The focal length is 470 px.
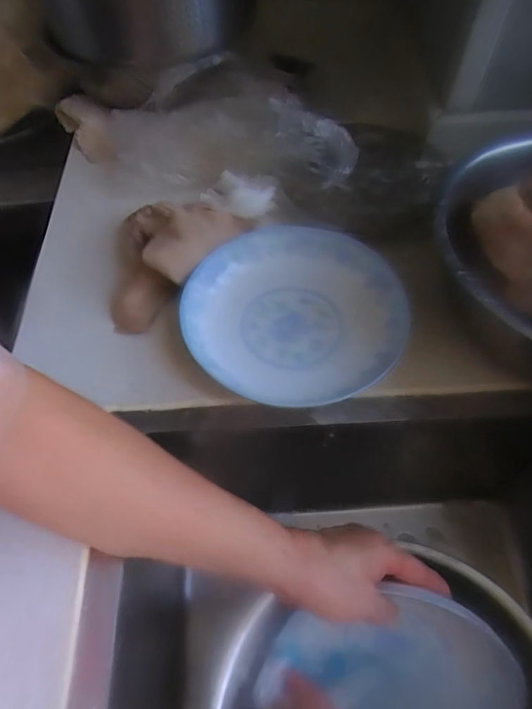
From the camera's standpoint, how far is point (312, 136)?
1.368ft

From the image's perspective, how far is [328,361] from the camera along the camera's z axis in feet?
1.206

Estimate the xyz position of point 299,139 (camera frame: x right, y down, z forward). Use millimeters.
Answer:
(30, -195, 423)

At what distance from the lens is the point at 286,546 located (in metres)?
0.301

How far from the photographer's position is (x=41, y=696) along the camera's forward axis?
261 mm

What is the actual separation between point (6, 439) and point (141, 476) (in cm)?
7.6

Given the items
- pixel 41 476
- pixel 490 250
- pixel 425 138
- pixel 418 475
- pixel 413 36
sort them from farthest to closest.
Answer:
pixel 413 36 → pixel 425 138 → pixel 418 475 → pixel 490 250 → pixel 41 476

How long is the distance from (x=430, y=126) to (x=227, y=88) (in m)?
0.215

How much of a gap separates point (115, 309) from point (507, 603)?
40.0cm

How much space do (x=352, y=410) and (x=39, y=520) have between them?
0.225 meters

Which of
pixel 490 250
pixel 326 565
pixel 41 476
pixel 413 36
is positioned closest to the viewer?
pixel 41 476

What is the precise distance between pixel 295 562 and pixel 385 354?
6.41 inches

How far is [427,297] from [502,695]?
30.8 cm

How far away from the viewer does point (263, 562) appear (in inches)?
11.69

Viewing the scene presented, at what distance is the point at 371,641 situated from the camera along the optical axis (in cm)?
38.0

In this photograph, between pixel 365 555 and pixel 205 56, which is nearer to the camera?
pixel 365 555

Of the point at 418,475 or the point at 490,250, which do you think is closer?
the point at 490,250

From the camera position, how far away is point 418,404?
14.12 inches

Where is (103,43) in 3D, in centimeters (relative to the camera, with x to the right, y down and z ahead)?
(-16.1, -30.7, 46.1)

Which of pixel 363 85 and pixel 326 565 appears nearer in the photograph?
pixel 326 565

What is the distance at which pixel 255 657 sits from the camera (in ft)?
1.193

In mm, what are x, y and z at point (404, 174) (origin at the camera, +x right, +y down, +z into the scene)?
(141, -183, 475)

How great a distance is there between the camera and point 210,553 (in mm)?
293
